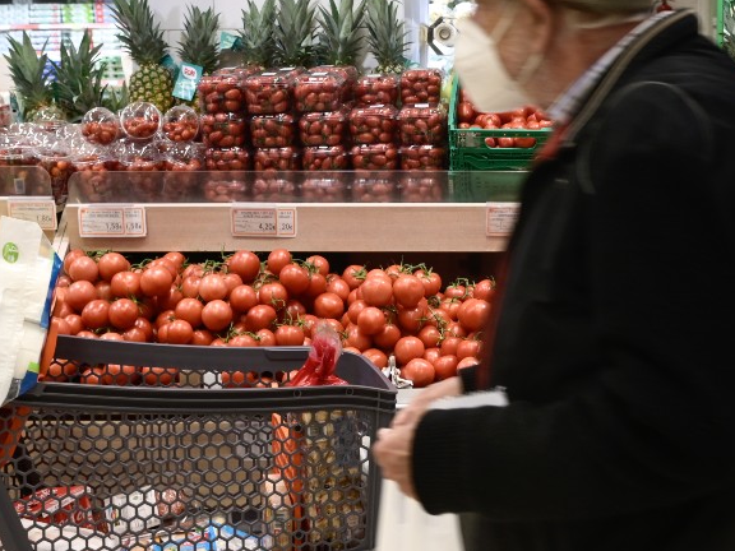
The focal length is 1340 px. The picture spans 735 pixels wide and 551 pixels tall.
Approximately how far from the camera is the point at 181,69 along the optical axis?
445 cm

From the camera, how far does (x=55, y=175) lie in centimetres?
399

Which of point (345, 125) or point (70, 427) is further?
point (345, 125)

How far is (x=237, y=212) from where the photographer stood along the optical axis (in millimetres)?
3479

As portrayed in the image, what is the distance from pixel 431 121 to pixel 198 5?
1.60 metres

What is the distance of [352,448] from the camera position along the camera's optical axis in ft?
8.00

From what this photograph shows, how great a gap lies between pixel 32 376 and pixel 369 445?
59 centimetres

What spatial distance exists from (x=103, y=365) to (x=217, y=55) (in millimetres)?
2063

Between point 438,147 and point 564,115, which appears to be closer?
point 564,115

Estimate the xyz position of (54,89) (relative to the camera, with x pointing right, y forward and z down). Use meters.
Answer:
(-1.03, 4.51, -0.61)

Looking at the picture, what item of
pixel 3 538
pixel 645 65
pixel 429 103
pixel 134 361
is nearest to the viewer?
pixel 645 65

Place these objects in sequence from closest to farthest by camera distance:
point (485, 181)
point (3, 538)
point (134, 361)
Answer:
point (3, 538), point (134, 361), point (485, 181)

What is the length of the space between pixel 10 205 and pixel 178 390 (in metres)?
1.56

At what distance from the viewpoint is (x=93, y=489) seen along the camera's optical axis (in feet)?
7.83

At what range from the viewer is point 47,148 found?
411 centimetres

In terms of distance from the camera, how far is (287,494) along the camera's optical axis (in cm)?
242

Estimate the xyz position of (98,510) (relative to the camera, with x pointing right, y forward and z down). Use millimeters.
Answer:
(-460, 2392, 405)

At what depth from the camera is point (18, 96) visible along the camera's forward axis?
15.1 ft

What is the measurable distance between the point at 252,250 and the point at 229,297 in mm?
228

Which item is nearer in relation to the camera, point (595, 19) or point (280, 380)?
point (595, 19)

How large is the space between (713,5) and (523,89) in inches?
349

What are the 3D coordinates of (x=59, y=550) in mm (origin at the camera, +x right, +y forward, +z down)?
(-547, 2491, 490)

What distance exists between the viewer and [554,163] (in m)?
1.34
